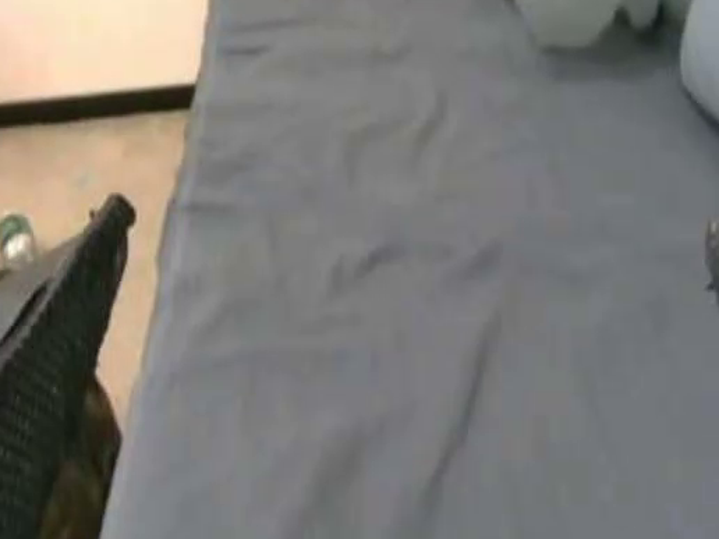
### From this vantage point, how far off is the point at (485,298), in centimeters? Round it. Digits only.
47

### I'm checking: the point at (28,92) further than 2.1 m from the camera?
no

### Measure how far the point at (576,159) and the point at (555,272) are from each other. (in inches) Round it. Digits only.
7

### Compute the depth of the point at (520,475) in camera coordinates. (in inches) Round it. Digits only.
14

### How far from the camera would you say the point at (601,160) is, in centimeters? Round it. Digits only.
63

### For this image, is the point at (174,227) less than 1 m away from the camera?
yes

